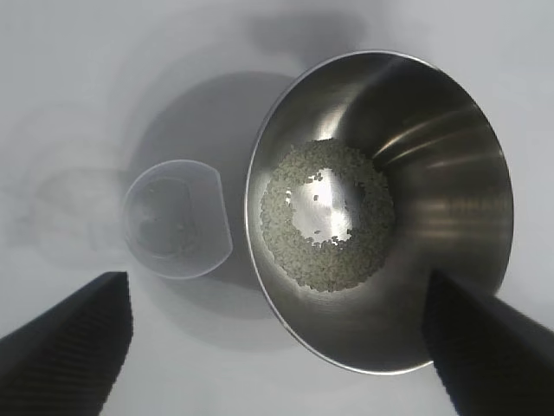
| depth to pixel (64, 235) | 31.3cm |
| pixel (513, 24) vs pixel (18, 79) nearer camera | pixel (18, 79) |
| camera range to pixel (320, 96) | 32.6cm |
